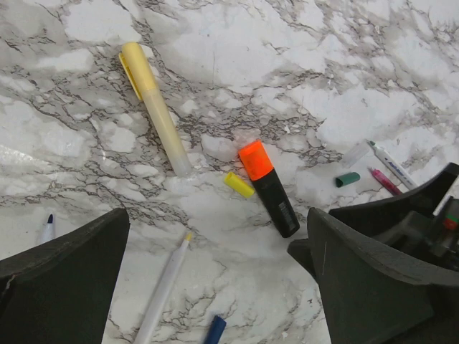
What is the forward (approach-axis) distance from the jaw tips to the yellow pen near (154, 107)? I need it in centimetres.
12.6
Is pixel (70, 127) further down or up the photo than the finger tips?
Up.
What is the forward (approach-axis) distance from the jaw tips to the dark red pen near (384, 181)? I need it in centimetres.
16.7
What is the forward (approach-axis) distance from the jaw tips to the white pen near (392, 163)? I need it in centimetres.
18.7
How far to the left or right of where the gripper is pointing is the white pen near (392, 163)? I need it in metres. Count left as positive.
-0.217
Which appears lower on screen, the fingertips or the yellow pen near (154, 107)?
The fingertips.
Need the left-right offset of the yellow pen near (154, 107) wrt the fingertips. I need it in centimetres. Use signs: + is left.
5.6
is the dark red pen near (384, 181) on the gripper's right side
Yes.
